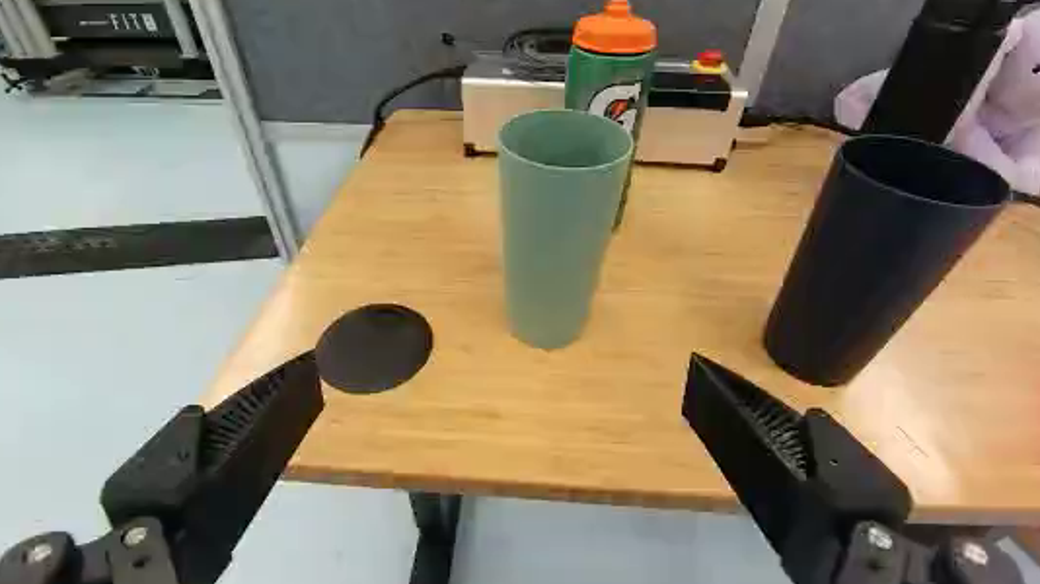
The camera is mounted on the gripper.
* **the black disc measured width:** 93 millimeters.
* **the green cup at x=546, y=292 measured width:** 73 millimeters.
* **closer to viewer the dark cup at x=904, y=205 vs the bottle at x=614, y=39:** The dark cup.
